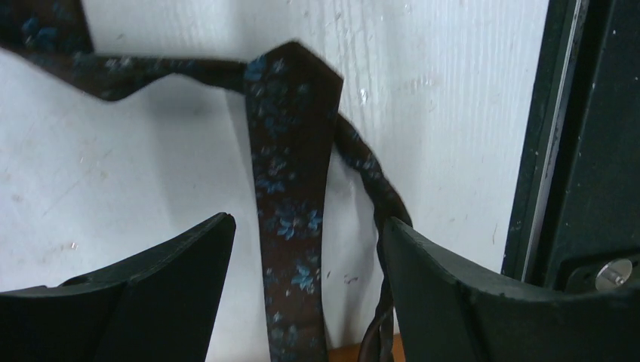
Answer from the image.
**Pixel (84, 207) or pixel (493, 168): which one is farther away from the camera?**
pixel (493, 168)

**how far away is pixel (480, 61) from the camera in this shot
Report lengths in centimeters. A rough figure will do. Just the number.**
16

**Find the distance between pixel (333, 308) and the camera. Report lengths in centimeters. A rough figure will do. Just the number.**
21

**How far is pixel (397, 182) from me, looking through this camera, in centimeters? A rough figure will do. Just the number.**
18

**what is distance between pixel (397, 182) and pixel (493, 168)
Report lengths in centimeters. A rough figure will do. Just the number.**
6

